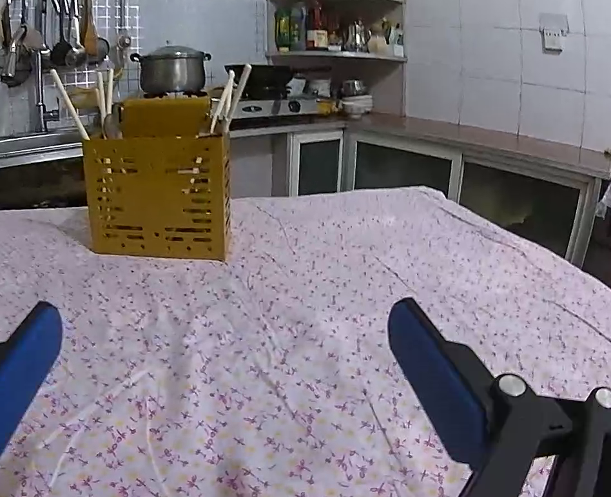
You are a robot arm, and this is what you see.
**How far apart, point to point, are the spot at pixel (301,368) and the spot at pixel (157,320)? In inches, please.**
~4.9 inches

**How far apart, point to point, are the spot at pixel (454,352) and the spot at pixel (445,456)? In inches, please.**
~6.0 inches

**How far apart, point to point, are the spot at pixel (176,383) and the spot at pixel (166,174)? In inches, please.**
~8.7 inches

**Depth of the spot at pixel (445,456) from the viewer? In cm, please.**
~19.7 centimetres

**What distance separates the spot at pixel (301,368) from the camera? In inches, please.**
~10.6 inches

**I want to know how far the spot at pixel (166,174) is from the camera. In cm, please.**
~37.8 centimetres

